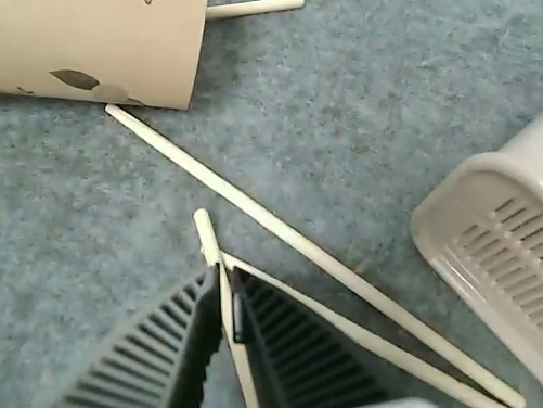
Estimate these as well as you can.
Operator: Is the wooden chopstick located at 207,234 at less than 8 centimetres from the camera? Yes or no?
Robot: no
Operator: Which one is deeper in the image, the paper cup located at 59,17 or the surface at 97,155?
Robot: surface at 97,155
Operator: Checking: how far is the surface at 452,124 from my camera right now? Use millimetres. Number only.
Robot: 178
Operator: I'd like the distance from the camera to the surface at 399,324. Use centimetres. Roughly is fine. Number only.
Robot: 15
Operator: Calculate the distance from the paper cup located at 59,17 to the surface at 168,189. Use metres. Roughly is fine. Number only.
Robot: 0.06
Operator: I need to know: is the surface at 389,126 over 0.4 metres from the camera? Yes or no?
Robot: no
